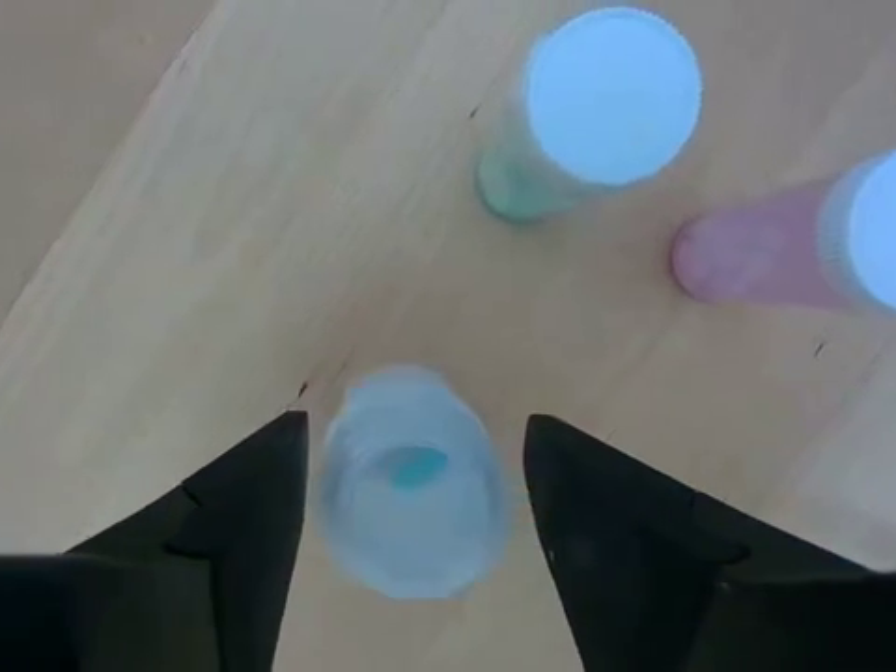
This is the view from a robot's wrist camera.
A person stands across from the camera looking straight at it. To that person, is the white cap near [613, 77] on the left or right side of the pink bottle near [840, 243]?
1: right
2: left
1
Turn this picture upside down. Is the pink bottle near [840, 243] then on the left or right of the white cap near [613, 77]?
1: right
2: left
2
